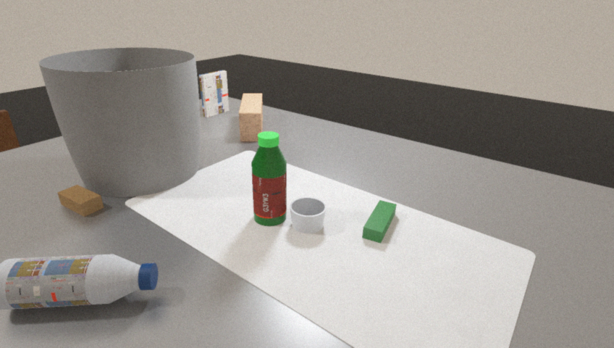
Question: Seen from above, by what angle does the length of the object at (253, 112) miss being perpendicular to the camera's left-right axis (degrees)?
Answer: 6°

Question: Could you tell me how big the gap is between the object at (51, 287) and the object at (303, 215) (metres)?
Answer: 0.197 meters

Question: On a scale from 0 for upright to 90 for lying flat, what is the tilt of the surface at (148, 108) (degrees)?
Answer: 1°

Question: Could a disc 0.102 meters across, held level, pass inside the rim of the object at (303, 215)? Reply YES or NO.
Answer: NO

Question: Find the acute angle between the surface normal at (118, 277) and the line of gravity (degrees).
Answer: 51°

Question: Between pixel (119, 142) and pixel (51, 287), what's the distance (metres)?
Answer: 0.253 meters

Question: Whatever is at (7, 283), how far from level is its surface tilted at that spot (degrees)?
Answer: 49°

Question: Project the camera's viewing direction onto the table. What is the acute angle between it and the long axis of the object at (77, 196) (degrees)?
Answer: 60°

